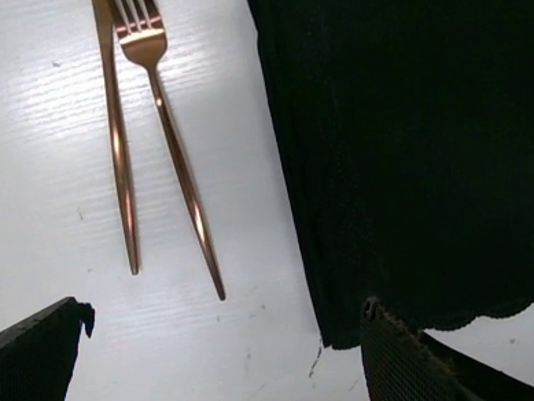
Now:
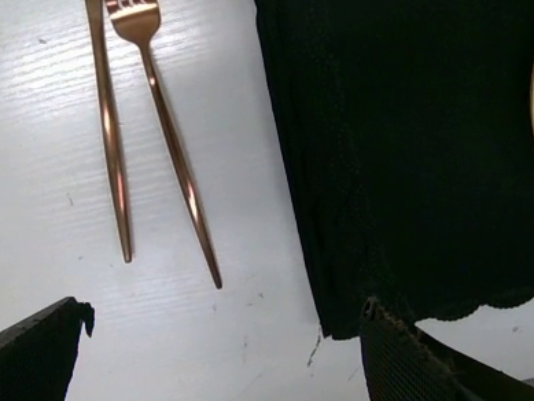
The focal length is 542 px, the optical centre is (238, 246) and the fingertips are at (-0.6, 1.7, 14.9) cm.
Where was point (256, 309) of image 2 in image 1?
[258, 321]
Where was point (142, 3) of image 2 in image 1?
[149, 28]
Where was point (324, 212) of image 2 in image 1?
[324, 225]
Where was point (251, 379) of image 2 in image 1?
[254, 390]
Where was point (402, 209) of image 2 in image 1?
[400, 221]
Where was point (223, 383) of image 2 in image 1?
[226, 394]
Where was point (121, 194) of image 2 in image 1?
[129, 208]
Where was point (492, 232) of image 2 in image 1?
[487, 244]
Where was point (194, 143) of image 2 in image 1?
[199, 160]
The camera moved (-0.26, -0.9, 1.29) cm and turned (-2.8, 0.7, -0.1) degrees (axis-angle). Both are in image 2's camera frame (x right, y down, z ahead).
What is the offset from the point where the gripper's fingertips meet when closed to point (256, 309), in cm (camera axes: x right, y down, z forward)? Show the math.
In image 1: (258, 321)
Lens distortion: small
With the camera's turn undone = (258, 321) rotated by (2.8, -0.7, 0.1) degrees = (251, 294)
Parallax in y = 294 - 309 = -15 px
Pixels from centre = 294 - 246 = 48 px
Depth = (focal length * move down - pixels from centre * move ahead) / parallax = (542 * (-0.9) - 48 * 1.29) / (-15) = (-487.8 - 61.92) / (-15) = -549.72 / (-15) = 36.6 cm
Right of the camera = (x - centre x) * depth / focal length = (256 - 238) * 36.6 / 542 = 1.2 cm
Down from the camera = (y - centre y) * depth / focal length = (309 - 246) * 36.6 / 542 = 4.3 cm
Offset = (right, down, depth) - fingertips = (1.2, 4.3, 36.6) - (-0.6, 1.7, 14.9) = (1.8, 2.6, 21.7) cm
Between the fingers? no
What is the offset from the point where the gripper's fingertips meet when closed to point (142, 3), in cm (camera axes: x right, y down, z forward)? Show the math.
In image 1: (149, 28)
Lens distortion: small
With the camera's turn undone = (149, 28) rotated by (2.8, -0.7, 0.1) degrees = (141, -4)
Parallax in y = -4 - 3 = -7 px, too small to triangulate
Depth by eye: about 28.6 cm
Right of the camera: about -5.2 cm
Down from the camera: about -13.0 cm
Offset = (right, down, depth) - fingertips = (-5.2, -13.0, 28.6) - (-0.6, 1.7, 14.9) = (-4.6, -14.7, 13.7) cm
Between the fingers? no
